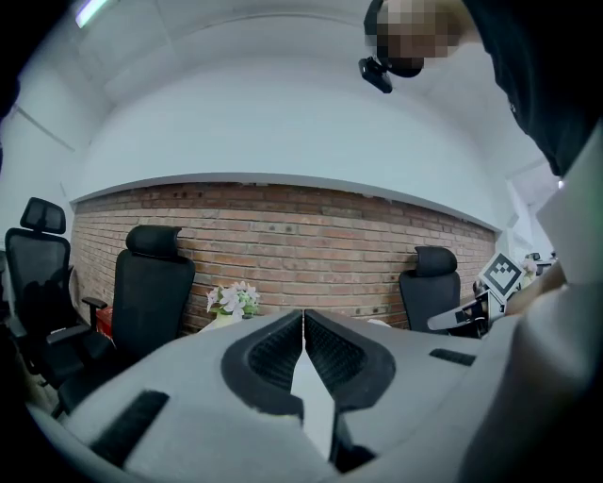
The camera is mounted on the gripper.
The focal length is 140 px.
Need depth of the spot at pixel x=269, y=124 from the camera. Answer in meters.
It's roughly 0.66 m from the lens.
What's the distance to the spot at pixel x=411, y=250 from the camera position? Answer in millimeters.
It's 771 mm away.
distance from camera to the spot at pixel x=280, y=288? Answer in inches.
Around 27 in.
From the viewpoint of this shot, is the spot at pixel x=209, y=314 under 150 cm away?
yes
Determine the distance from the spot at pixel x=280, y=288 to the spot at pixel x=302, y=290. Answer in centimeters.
Looks like 11 cm.
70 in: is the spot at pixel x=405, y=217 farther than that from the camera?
no
